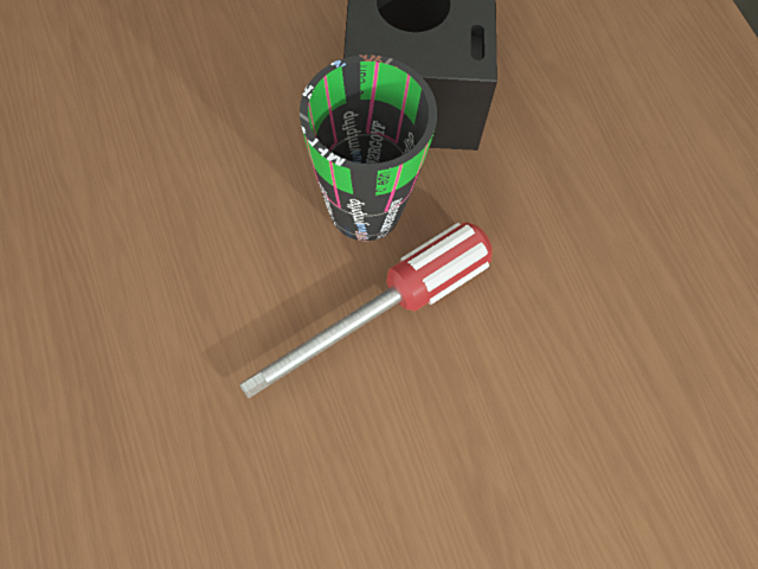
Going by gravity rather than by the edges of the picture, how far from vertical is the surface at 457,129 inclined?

0°

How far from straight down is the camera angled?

22°

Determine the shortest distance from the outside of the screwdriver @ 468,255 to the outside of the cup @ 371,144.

1.6 cm

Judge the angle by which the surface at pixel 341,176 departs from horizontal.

85°

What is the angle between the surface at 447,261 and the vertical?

83°

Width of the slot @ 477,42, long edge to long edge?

0.6 cm

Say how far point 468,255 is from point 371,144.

6.6 cm

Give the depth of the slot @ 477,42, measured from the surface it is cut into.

0.7 cm

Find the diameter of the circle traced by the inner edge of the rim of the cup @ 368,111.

4.5 cm

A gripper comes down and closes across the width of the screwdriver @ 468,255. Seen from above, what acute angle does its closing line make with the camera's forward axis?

35°

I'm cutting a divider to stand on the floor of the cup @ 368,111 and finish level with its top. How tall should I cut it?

7.5 cm

